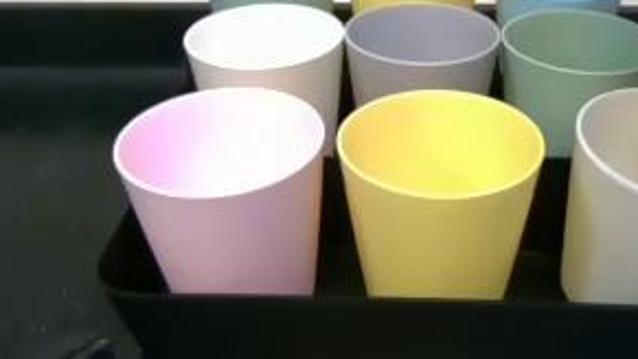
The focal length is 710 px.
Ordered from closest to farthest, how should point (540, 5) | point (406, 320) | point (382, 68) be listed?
point (406, 320)
point (382, 68)
point (540, 5)

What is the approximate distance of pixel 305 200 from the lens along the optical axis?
0.257 meters

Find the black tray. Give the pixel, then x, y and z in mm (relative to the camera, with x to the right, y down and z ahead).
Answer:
[435,331], at (43, 56, 257)

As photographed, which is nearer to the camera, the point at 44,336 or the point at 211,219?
the point at 211,219

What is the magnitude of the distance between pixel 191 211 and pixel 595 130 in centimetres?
15.2

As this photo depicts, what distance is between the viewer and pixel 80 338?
0.307 metres

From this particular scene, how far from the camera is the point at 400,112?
278mm

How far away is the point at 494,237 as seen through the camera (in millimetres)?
242

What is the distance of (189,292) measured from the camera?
268mm

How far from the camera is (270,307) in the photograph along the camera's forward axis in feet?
0.846

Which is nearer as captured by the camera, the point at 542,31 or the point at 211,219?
the point at 211,219

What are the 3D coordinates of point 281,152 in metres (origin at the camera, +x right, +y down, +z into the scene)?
(-0.013, -0.011, 0.284)

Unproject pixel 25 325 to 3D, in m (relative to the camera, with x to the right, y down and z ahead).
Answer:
(-0.121, 0.061, 0.316)

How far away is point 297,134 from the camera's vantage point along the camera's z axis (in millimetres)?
277

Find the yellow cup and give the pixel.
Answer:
(439, 193)

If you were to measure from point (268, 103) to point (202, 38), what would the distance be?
8.0 cm

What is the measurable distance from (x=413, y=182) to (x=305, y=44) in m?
0.098

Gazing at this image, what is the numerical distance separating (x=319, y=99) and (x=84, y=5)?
23.9 centimetres

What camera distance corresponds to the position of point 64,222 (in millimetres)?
375
